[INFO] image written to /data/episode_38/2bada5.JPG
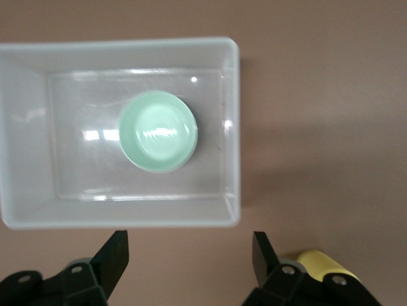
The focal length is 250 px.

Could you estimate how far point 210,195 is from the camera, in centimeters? 42.6
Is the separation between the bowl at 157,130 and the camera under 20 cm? no
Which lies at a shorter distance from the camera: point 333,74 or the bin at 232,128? bin at 232,128
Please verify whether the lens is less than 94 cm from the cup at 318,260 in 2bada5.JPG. yes
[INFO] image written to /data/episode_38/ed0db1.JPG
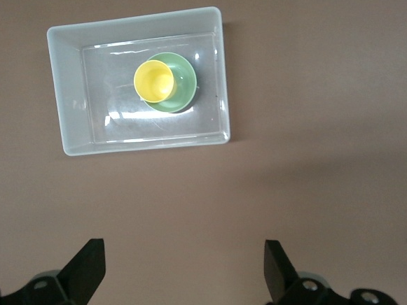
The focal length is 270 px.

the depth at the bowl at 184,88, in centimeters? 54.1
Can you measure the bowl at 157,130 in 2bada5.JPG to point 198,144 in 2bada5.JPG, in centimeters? 7.2
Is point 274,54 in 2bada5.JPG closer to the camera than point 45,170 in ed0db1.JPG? yes
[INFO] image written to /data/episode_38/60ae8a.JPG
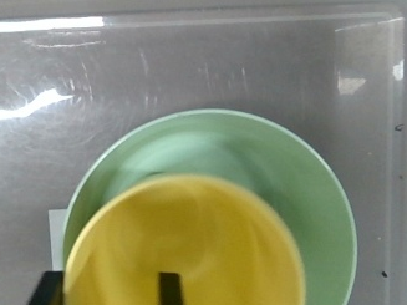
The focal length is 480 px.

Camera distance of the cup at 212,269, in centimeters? 20.8
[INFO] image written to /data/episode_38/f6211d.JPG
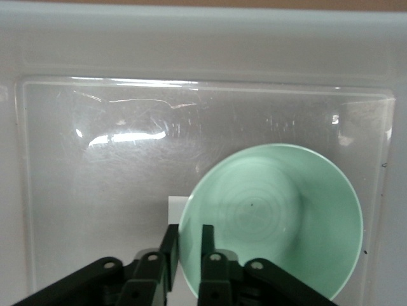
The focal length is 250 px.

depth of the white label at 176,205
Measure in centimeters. 20.5
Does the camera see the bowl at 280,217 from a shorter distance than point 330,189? no
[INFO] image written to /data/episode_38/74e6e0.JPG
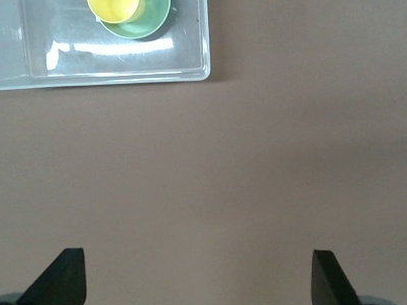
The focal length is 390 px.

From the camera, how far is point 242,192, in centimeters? 68.9
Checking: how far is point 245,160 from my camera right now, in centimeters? 67.6
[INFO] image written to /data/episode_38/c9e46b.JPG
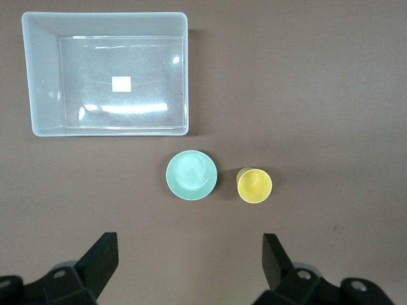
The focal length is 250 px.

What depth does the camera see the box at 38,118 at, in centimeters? 51.2
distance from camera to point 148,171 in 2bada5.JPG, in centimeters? 42.7
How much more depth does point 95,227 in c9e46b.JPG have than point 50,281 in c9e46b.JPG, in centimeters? 53.2
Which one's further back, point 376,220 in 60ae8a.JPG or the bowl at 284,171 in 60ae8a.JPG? point 376,220 in 60ae8a.JPG
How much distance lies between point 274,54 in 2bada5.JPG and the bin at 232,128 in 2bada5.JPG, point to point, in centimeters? 16.2
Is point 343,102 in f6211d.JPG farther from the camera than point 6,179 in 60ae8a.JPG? no
